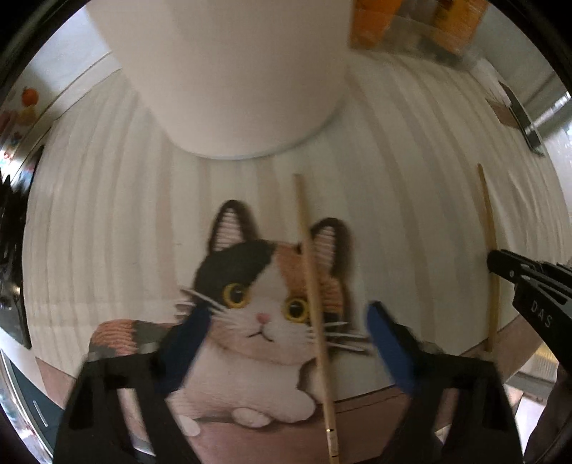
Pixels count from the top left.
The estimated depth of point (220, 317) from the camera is 12.9 cm.
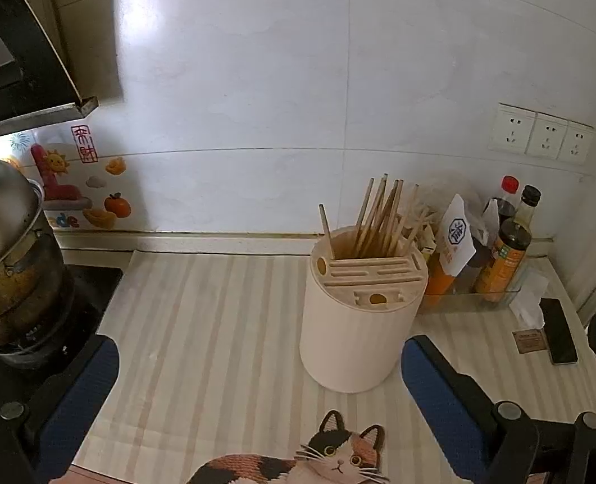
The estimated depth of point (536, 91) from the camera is 43.4 cm.
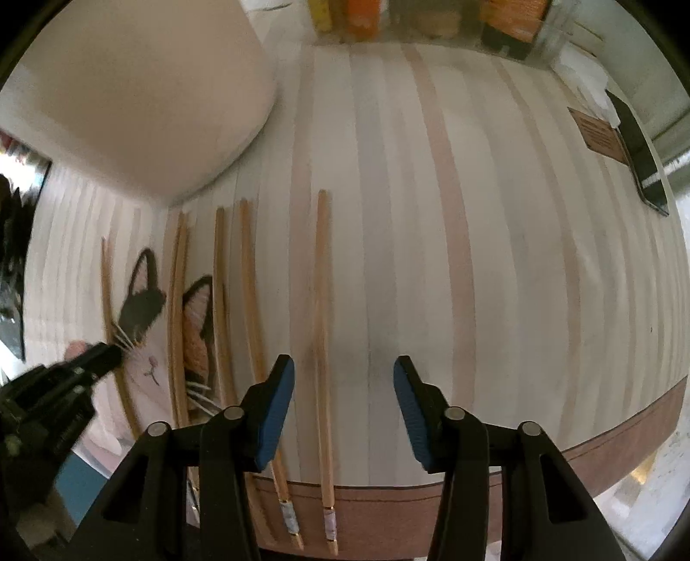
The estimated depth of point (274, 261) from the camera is 14.0 cm.
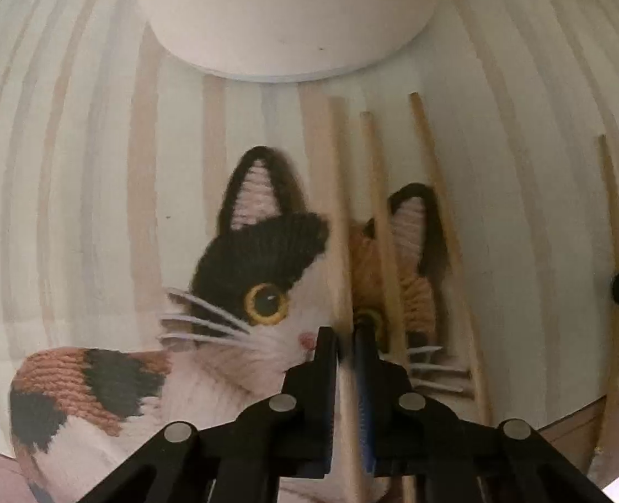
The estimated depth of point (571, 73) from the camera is 13.2 cm.
